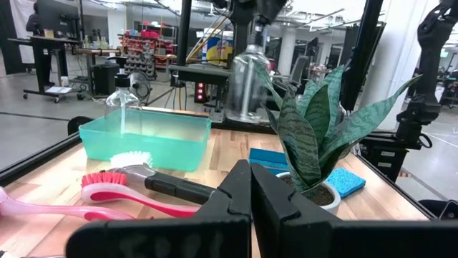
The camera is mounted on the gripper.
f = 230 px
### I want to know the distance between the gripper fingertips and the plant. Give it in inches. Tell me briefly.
Around 8.6 inches, I'd say.

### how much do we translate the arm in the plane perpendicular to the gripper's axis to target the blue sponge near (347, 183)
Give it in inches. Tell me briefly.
Approximately 9.2 inches right and 8.3 inches down.

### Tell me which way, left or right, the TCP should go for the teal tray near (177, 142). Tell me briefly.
For the teal tray, it's left.

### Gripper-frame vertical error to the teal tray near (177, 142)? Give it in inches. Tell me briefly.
Move the gripper 4.8 inches down.

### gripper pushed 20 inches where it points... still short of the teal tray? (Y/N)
N.

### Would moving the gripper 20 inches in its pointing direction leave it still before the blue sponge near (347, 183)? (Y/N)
N.

